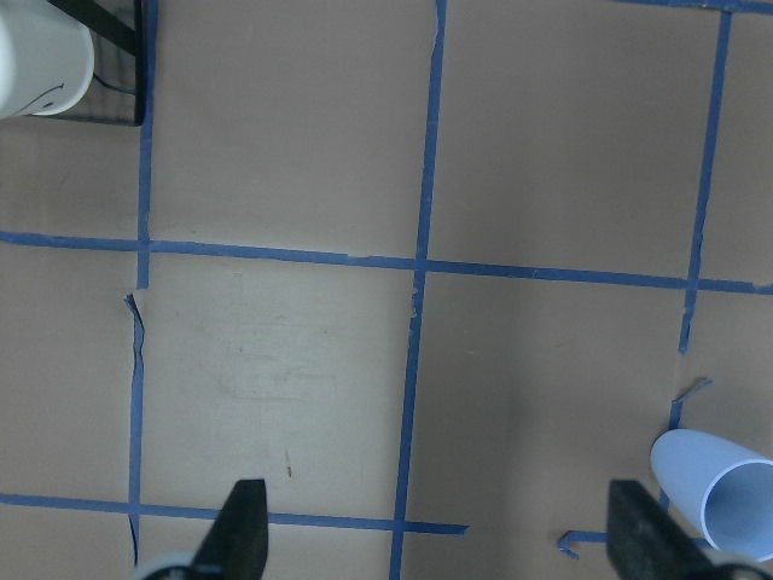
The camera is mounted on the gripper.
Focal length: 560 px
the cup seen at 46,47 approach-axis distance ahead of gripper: 21.6 cm.
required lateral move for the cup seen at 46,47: Left.
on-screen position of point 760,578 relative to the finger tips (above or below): Below.
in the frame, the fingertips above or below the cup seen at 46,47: Below.
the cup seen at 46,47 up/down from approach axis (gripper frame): 19.2 cm up.
